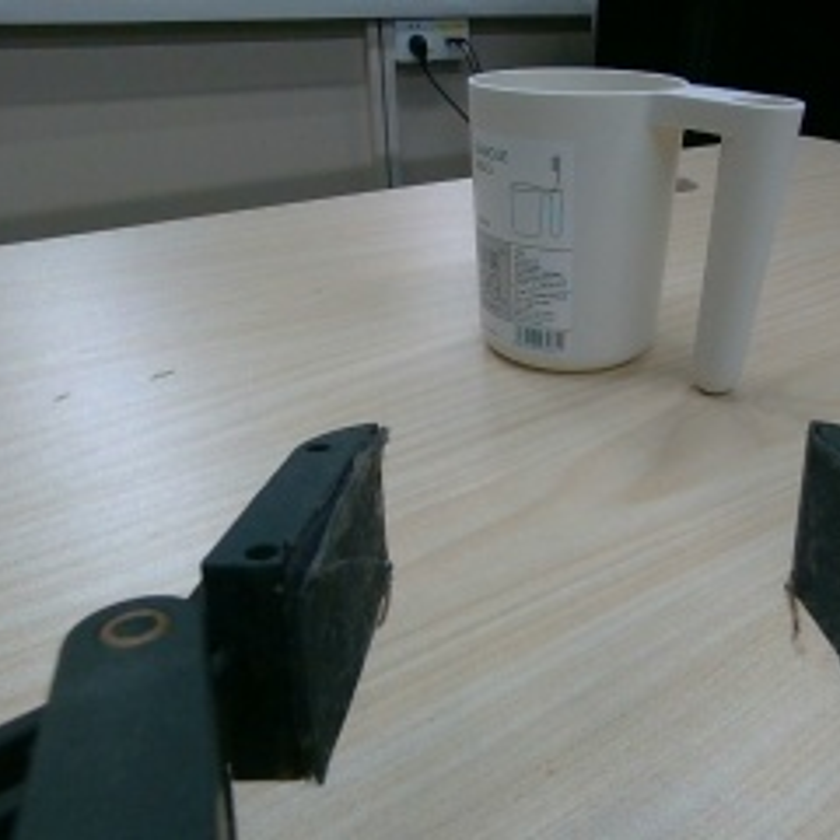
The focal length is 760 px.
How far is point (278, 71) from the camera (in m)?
1.45
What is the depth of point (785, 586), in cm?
18.8
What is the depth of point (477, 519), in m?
0.21
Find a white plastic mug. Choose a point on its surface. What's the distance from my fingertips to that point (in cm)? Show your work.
Where the fingertips would meet: at (596, 470), depth: about 11.4 cm
White plastic mug: at (575, 131), depth: about 23.3 cm
Ahead = object depth - fingertip depth = 23.3 - 11.4 = 11.9 cm
Right of the fingertips: about 0.4 cm
Down from the fingertips: about -9.6 cm
Total distance = sqrt(ahead^2 + right^2 + down^2) = sqrt(11.9^2 + 0.4^2 + (-9.6)^2) = 15.3 cm
